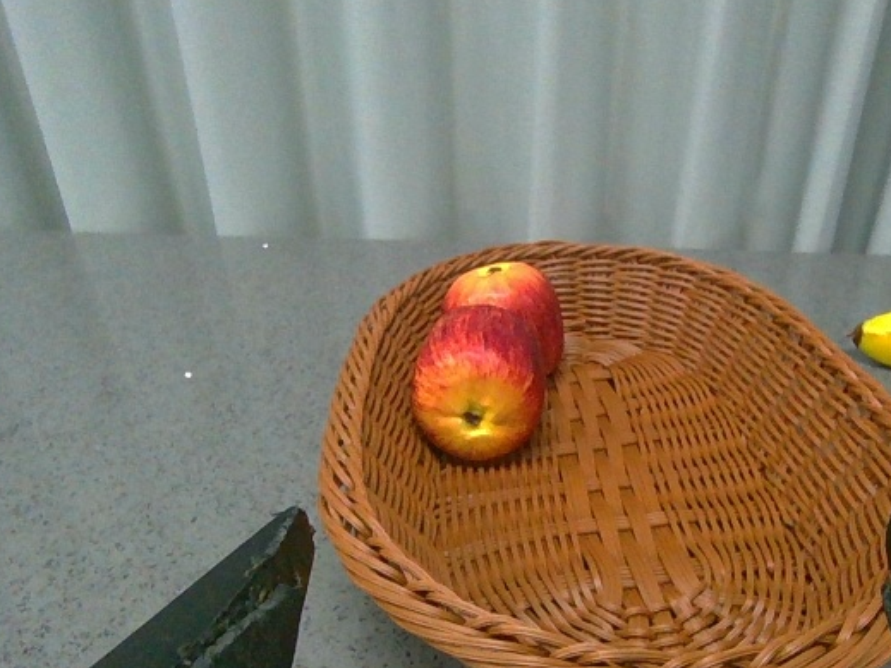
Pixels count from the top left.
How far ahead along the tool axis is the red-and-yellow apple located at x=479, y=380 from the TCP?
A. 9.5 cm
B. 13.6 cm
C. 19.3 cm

C

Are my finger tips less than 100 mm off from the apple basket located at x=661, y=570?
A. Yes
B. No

B

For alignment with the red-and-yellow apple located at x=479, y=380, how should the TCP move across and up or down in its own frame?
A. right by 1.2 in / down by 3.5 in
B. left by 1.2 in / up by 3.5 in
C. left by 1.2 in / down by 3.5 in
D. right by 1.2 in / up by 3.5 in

C

